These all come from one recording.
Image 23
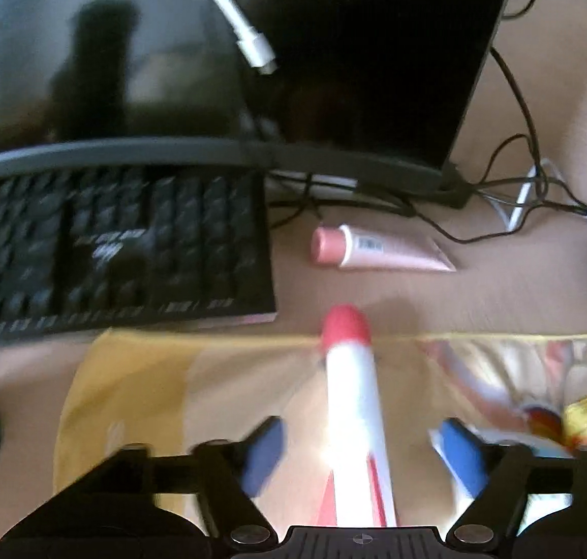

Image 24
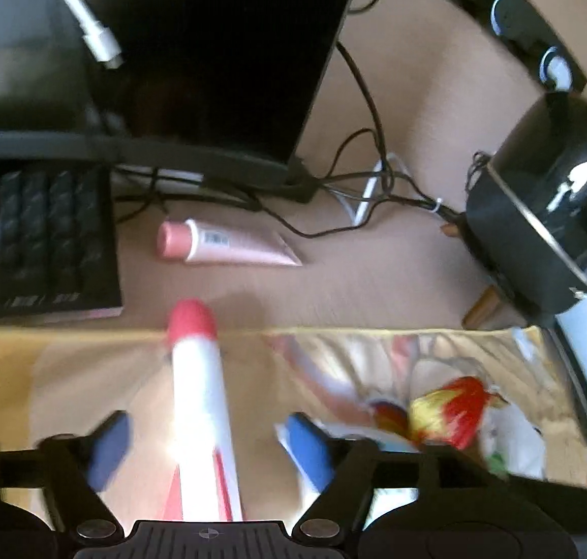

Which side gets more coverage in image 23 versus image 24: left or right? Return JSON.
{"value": "left"}

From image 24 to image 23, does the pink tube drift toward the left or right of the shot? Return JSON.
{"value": "right"}

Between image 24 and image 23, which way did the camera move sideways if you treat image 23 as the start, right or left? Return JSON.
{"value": "right"}

